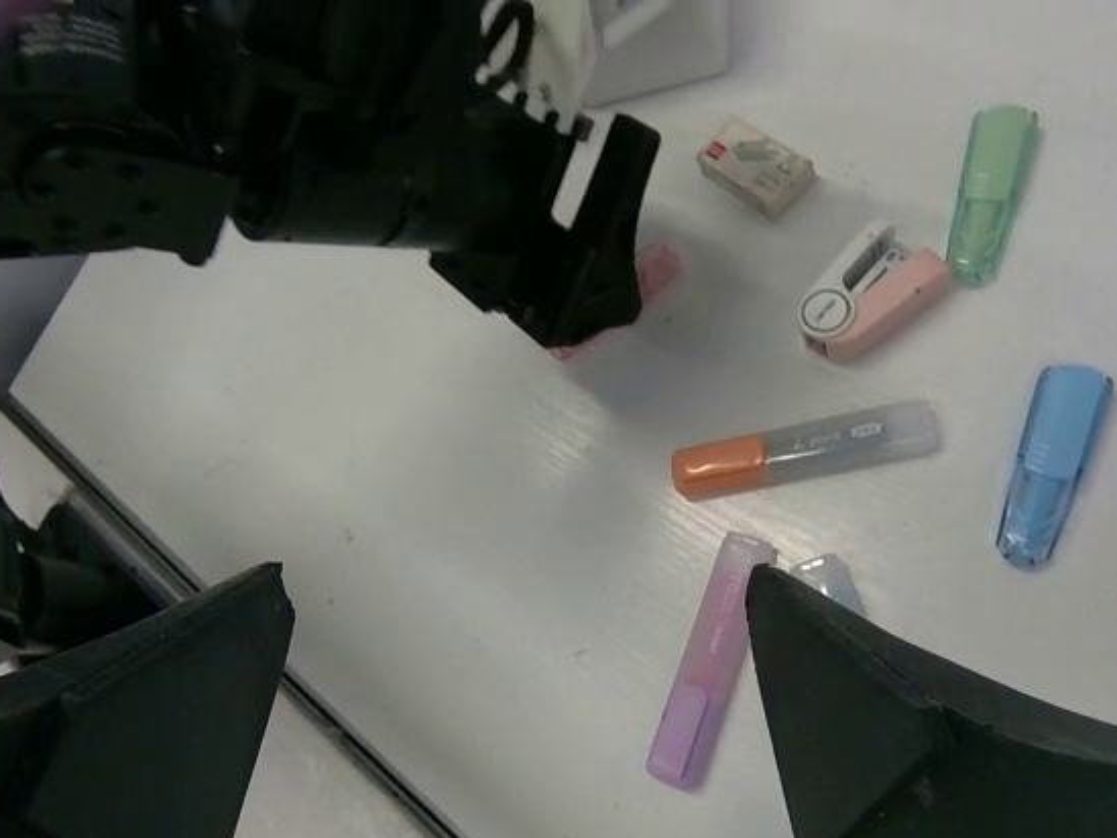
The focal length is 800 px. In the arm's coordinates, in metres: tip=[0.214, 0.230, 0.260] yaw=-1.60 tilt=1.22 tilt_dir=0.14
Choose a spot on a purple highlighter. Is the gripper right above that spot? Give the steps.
Purple highlighter: pixel (721, 639)
Where the gripper would land: (772, 675)
Gap right in the image: about -0.018 m
Gap up in the image: about 0.016 m
Image right, in the arm's axes = (cos(yaw), sin(yaw)) = (cos(-1.60), sin(-1.60)) = (-0.029, -1.000)
Image up, in the arm's axes = (-sin(yaw), cos(yaw)) = (1.000, -0.029)
Move = gap right * image right + gap up * image up = -0.018 * (-0.029, -1.000) + 0.016 * (1.000, -0.029) = (0.017, 0.018) m
New position = tip + move = (0.214, 0.230) + (0.017, 0.018) = (0.231, 0.248) m
Length of the move = sqrt(0.017^2 + 0.018^2) = 0.025 m
Lined up (within 0.02 m)? 0.025 >= 0.02, so no
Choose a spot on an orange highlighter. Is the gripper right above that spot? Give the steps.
Orange highlighter: pixel (898, 432)
Where the gripper would land: (772, 675)
Gap right in the image: about 0.066 m
Gap up in the image: about 0.102 m
Image right, in the arm's axes = (cos(yaw), sin(yaw)) = (cos(-1.60), sin(-1.60)) = (-0.029, -1.000)
Image up, in the arm's axes = (-sin(yaw), cos(yaw)) = (1.000, -0.029)
Move = gap right * image right + gap up * image up = 0.066 * (-0.029, -1.000) + 0.102 * (1.000, -0.029) = (0.100, -0.069) m
New position = tip + move = (0.214, 0.230) + (0.100, -0.069) = (0.314, 0.161) m
Length of the move = sqrt(0.100^2 + (-0.069)^2) = 0.121 m
Lined up (within 0.02 m)? 0.121 >= 0.02, so no
